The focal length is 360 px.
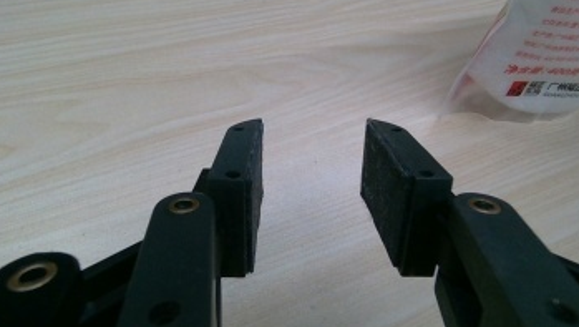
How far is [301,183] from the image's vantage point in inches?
6.60

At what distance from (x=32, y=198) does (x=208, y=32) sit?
0.133 metres

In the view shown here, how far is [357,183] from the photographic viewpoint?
170 millimetres

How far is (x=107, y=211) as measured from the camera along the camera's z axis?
15.2cm

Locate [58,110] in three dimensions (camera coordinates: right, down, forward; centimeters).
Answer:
(-11.6, -2.7, 18.0)

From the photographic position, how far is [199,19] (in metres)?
0.229

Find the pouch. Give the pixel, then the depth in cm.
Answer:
(558, 34), 15.1 cm

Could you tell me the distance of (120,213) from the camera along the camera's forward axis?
15.2 cm

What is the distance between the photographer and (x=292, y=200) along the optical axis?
163 mm

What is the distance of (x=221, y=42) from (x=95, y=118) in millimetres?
86

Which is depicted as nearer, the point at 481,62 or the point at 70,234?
the point at 70,234

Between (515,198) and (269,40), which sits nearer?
(515,198)

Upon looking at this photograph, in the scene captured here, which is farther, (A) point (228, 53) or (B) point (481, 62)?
(A) point (228, 53)

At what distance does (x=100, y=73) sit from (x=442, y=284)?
196 mm

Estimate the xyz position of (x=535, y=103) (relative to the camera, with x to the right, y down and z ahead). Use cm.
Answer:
(13.0, -3.2, 18.8)

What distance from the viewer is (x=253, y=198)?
0.275ft

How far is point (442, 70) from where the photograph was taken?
22.1 cm

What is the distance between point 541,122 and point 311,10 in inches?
6.22
